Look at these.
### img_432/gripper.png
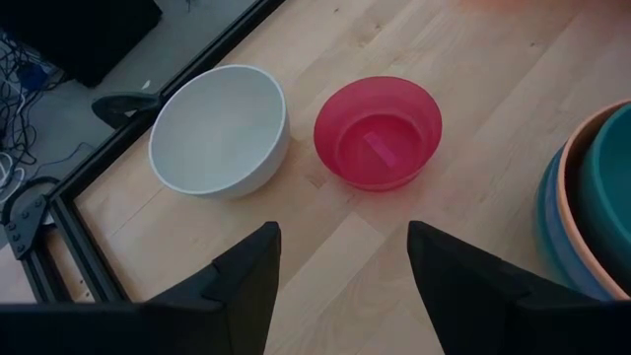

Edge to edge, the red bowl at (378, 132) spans 5 inches.
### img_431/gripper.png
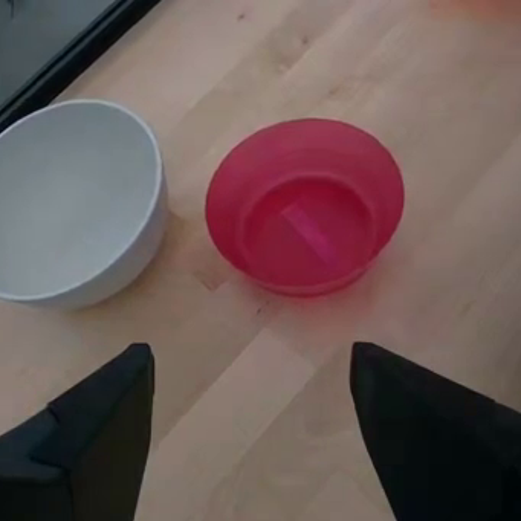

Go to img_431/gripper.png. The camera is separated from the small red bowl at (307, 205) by 13 inches.
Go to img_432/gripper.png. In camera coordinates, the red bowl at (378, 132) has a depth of 14 inches.
